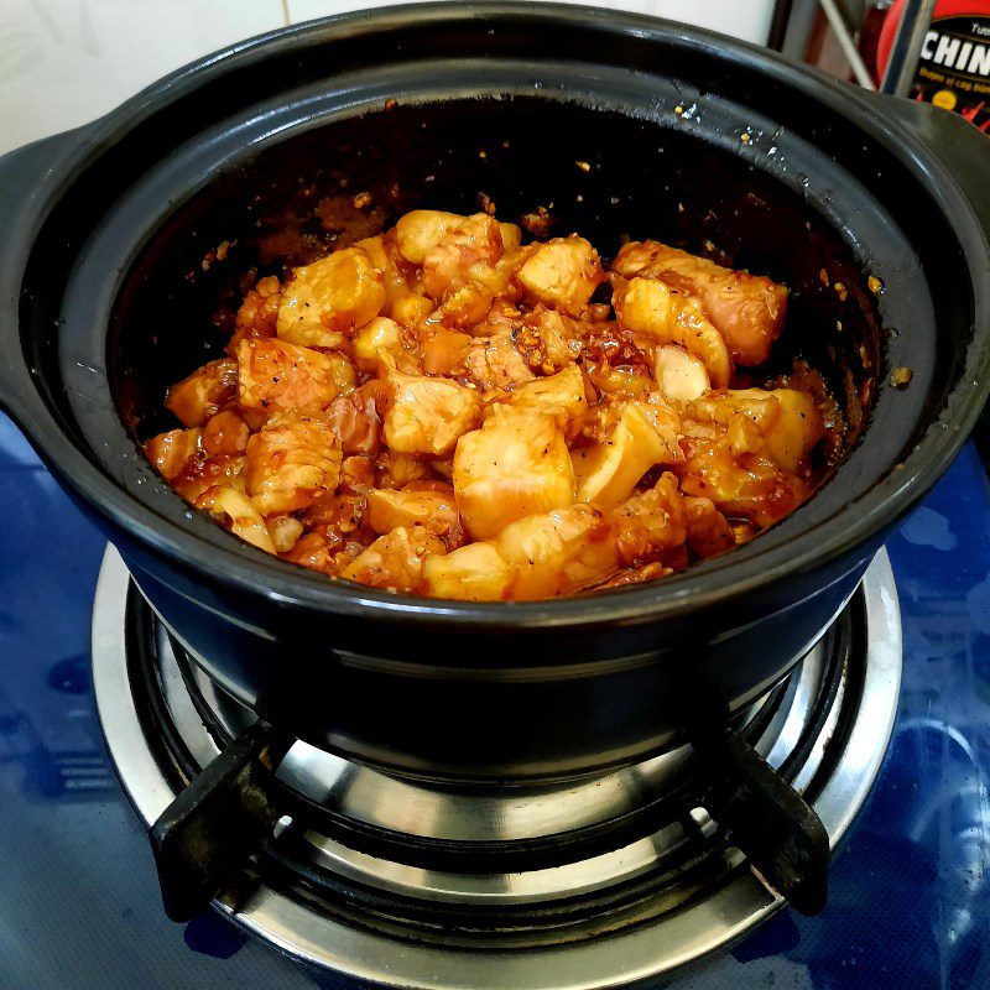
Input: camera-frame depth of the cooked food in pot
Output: roughly 32.4 centimetres
